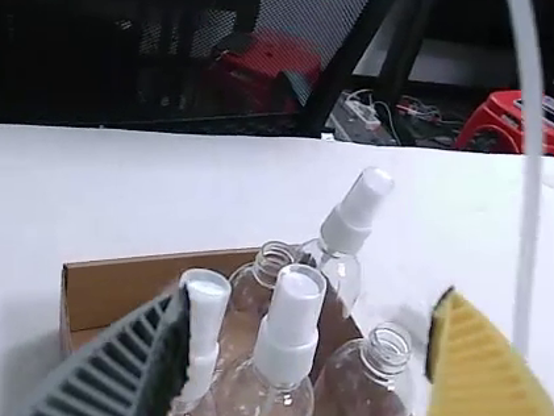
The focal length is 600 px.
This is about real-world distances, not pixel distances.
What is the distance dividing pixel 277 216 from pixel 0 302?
25.0 centimetres

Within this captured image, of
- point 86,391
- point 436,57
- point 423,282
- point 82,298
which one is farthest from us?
point 436,57

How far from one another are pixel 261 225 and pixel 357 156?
180 mm

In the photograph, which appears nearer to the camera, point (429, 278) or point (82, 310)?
point (82, 310)

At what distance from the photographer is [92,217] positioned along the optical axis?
1.559 ft

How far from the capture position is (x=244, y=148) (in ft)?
2.01

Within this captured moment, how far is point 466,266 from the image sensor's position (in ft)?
1.89

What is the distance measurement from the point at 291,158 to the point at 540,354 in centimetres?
28.3

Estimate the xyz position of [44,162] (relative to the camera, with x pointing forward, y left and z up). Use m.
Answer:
(0.506, 0.203, 0.039)

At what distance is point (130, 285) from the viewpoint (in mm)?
390

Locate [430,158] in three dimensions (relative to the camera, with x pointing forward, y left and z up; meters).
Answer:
(0.701, -0.176, 0.057)

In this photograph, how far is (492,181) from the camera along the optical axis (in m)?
0.70

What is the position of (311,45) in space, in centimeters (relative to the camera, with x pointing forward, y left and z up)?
(83.6, -4.9, 22.9)

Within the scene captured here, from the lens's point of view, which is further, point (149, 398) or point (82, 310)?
point (82, 310)

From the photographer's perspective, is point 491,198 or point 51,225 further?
point 491,198

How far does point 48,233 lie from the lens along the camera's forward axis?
44.8cm

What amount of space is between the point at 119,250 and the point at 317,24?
1.595 ft

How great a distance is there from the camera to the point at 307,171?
2.018 ft

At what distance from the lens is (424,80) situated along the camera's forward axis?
2518 millimetres

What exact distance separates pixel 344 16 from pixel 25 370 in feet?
2.03

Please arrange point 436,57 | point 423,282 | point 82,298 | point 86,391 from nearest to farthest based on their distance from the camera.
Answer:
1. point 86,391
2. point 82,298
3. point 423,282
4. point 436,57

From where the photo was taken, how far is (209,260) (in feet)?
1.34
